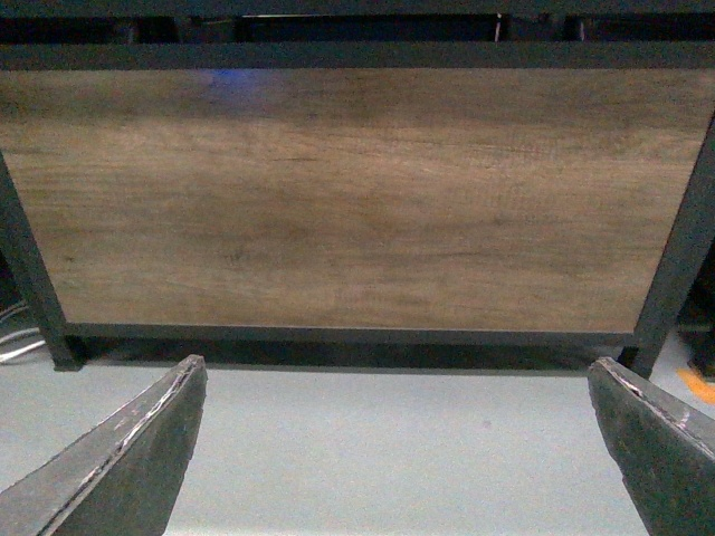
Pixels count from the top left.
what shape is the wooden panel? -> it's a wide rectangle.
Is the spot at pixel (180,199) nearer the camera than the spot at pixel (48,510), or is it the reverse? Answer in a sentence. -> Out of the spot at pixel (180,199) and the spot at pixel (48,510), closest to the camera is the spot at pixel (48,510).
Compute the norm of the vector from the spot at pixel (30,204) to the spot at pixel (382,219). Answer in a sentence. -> The distance from the spot at pixel (30,204) to the spot at pixel (382,219) is 20.1 in.
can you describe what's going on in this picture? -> a wood-grain panel in a dark frame stands upright at the back of a plain, pale grey surface. two dark gripper fingers poke in from the lower left and lower right, with nothing held between them. there's also a bit of white cable at the left edge and something orange at the right edge.
